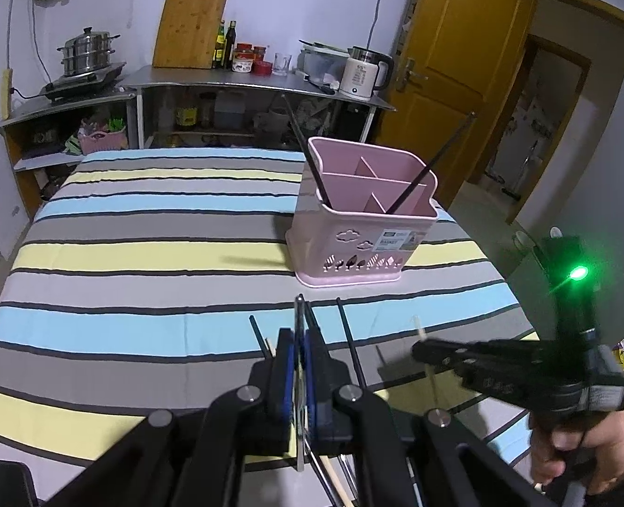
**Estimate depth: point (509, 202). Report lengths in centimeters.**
296.2 centimeters.

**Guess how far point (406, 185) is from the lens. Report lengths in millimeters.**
313 millimeters.

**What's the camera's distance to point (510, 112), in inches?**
90.9 inches.

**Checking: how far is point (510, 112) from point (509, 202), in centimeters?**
114.8 centimeters.

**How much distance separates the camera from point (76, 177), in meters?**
0.369 meters.

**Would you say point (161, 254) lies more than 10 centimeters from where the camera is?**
Yep.

